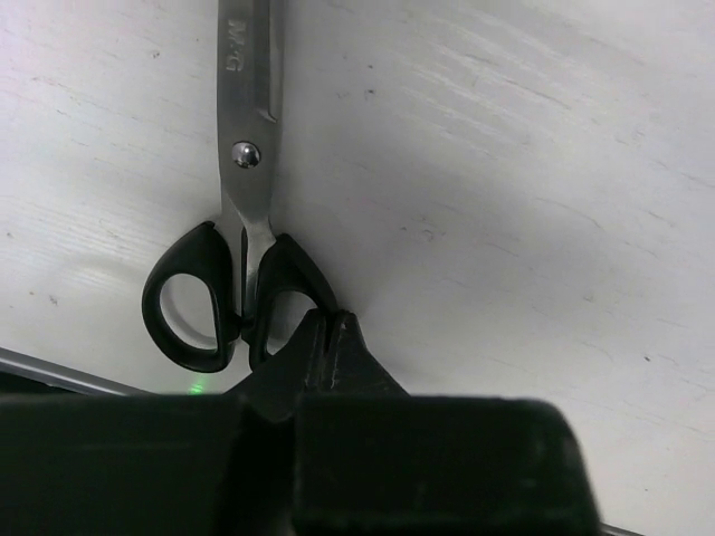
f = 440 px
Taking depth into account, what's the distance between the scissors at (x=240, y=212) and the spot at (x=53, y=359) (cm)?
13.5
Taking depth into account, what's the distance between the spot at (x=560, y=336) and the spot at (x=417, y=385) (cm)?
5.7
Taking depth into account, what's the distance between the spot at (x=353, y=338) and the spot at (x=240, y=352) (cm)?
7.2
Taking depth into account, what's the distance between the spot at (x=124, y=136) and the spot at (x=432, y=351) (cm)?
11.8
Can you tell how far the spot at (x=124, y=136) is from the camera (cm)?
11.5
